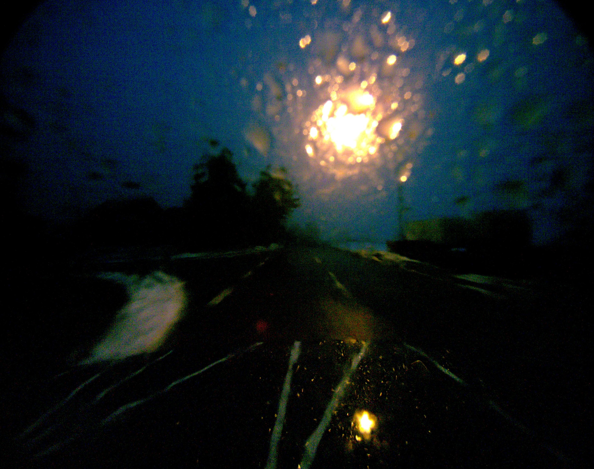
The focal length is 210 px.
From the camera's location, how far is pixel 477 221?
1349 cm

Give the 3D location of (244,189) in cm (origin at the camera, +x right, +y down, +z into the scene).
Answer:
(-699, -623, 2728)

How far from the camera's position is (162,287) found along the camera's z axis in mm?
6657

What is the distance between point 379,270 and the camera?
361 inches

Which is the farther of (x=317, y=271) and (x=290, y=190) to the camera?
(x=290, y=190)

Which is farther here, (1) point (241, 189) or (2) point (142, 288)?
(1) point (241, 189)

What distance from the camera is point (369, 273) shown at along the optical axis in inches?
332

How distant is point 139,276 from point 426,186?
12340mm

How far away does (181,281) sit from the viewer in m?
8.23

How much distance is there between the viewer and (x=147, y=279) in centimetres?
828

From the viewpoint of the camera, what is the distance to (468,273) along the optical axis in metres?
11.5

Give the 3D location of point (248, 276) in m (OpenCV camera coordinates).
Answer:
(-2.04, 1.62, 8.57)

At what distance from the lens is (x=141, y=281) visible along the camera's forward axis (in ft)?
24.7

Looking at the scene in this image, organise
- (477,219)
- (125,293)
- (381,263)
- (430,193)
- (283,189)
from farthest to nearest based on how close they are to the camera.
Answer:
1. (283,189)
2. (477,219)
3. (381,263)
4. (125,293)
5. (430,193)

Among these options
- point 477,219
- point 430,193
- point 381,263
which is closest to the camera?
point 430,193

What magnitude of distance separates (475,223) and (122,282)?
1940 centimetres

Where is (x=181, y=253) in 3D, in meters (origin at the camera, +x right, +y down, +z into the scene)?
(-11.37, 1.59, 20.34)

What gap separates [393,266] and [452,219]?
777 centimetres

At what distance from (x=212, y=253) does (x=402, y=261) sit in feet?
57.3

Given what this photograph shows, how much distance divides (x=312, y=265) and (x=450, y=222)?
10472mm

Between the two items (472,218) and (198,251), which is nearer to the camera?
(472,218)

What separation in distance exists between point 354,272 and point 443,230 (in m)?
9.43

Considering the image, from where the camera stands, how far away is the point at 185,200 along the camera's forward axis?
85.4ft
